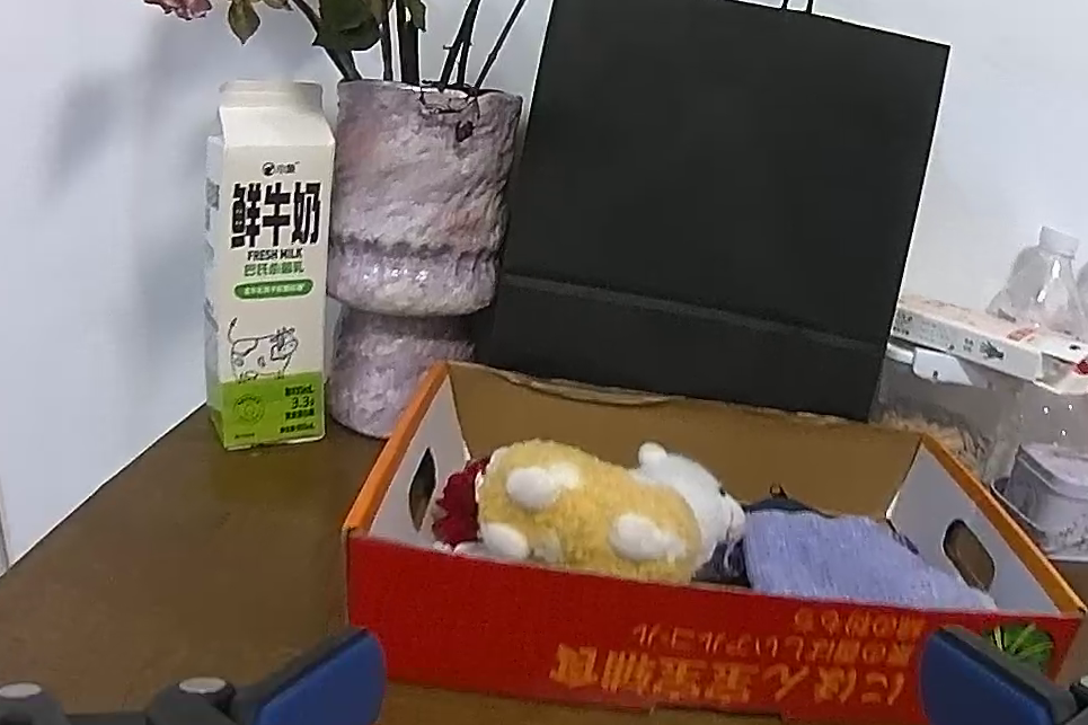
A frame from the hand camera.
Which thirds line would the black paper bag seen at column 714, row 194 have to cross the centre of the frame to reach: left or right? Left
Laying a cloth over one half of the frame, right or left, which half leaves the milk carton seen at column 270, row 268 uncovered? Right
